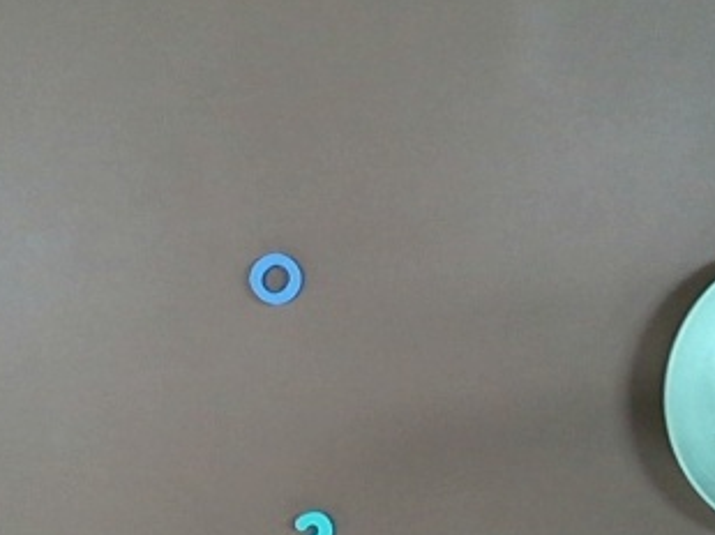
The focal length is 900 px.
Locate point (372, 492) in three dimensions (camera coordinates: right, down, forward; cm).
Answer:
(0.9, 15.0, 59.0)

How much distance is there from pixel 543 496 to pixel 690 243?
0.643 ft

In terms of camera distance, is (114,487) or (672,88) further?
(672,88)

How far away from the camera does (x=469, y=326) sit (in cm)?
60.0

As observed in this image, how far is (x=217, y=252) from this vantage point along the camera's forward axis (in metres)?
0.578

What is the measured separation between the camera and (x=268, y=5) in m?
0.584

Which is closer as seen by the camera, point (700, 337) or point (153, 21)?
point (153, 21)

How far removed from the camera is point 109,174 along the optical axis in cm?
56.9

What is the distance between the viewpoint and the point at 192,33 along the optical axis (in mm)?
577

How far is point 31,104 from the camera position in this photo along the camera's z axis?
562mm

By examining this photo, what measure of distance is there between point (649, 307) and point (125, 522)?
1.234 feet

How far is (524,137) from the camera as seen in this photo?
1.989 feet

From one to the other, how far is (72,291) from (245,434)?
0.146m

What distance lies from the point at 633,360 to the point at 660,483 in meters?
0.086

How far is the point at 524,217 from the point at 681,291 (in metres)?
0.118

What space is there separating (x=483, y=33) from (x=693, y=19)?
141 mm

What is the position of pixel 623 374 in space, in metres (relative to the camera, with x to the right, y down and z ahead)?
(0.177, 0.073, 0.614)

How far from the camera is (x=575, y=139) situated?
611 millimetres

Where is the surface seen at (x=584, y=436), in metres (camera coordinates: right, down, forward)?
(0.151, 0.114, 0.610)

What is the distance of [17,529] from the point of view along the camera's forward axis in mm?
558

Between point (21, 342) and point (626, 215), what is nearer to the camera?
point (21, 342)
